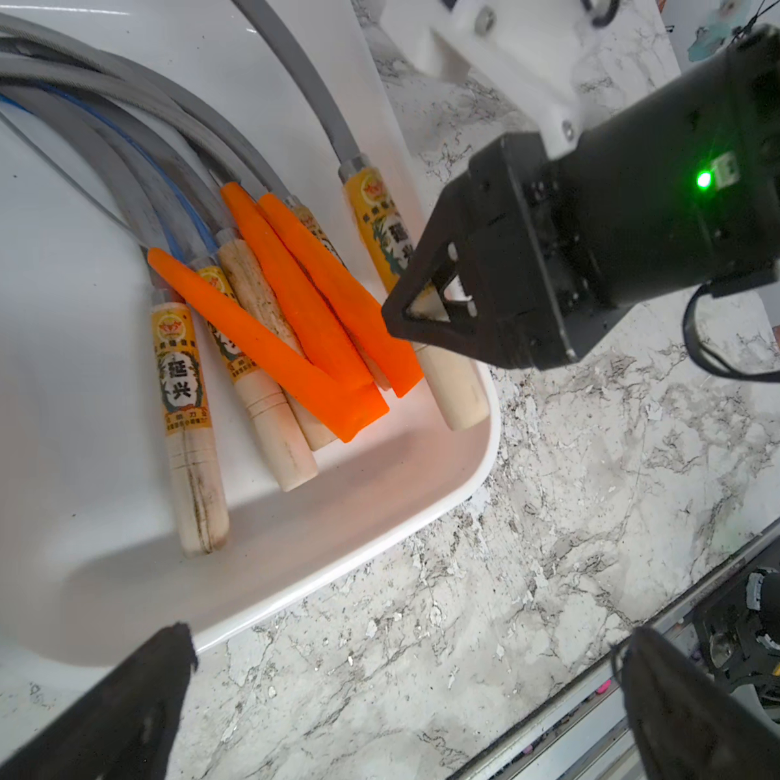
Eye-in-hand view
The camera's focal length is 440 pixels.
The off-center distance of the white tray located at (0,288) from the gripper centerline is 8 inches left.
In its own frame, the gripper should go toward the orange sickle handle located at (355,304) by 1 inch left and 0 inches up.
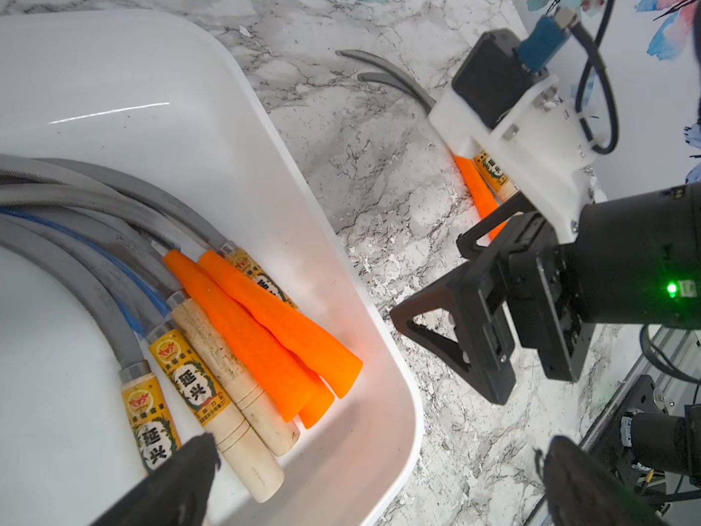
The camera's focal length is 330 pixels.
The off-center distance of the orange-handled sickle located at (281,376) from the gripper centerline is 3 inches left.
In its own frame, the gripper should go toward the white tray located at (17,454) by 8 inches left and 4 inches down.
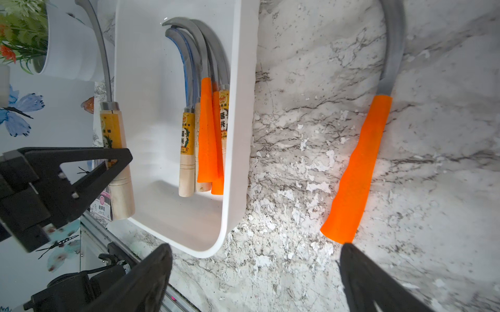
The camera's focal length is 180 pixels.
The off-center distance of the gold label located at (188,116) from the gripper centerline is 4 inches left.
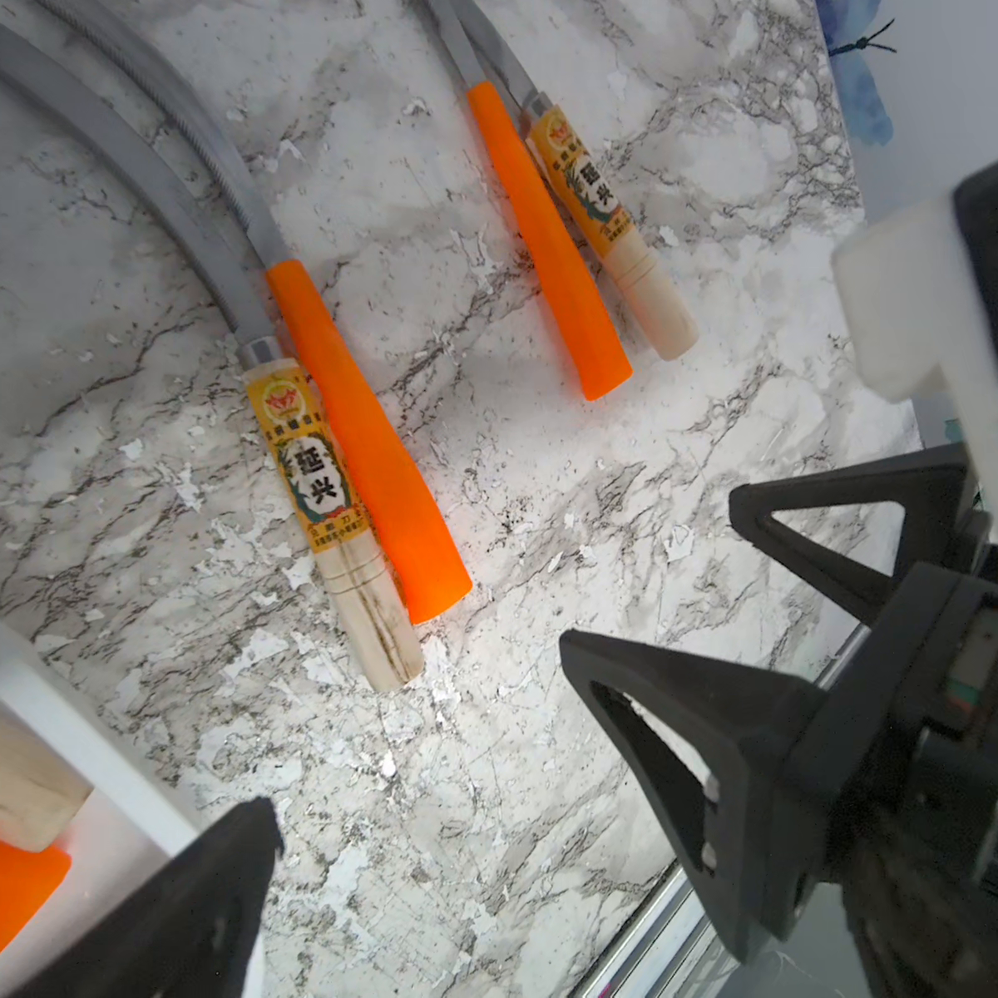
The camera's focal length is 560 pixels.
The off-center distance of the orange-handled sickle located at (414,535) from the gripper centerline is 2 inches left.
